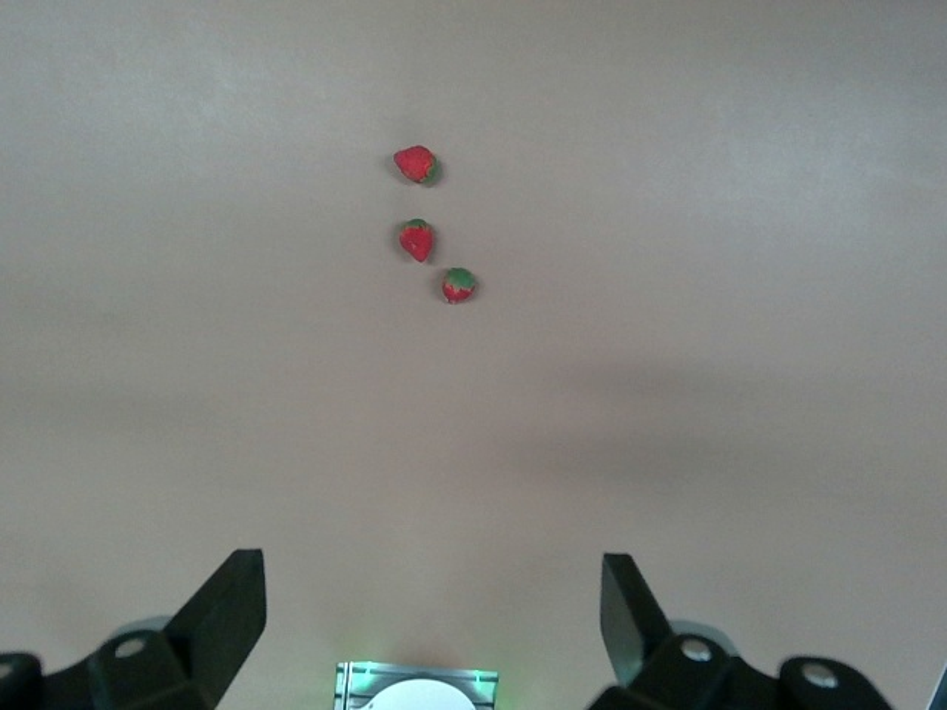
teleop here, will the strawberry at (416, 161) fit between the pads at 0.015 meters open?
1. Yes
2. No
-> 2
